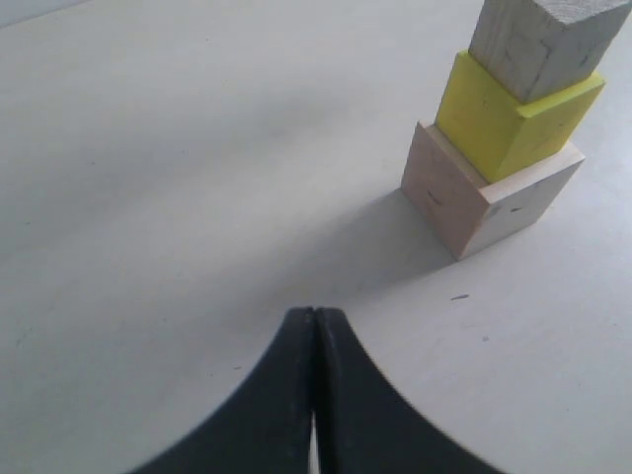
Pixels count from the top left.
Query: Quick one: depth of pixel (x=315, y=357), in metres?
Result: Roughly 0.10 metres.
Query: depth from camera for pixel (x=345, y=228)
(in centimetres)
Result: Roughly 39 centimetres from the viewpoint.
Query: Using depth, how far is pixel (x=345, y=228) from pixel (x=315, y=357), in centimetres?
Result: About 29 centimetres apart.
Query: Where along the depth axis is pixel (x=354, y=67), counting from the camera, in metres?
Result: Maybe 0.49 metres.
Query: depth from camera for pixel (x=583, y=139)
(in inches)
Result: The depth is 17 inches.
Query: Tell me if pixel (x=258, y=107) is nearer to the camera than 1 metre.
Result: Yes
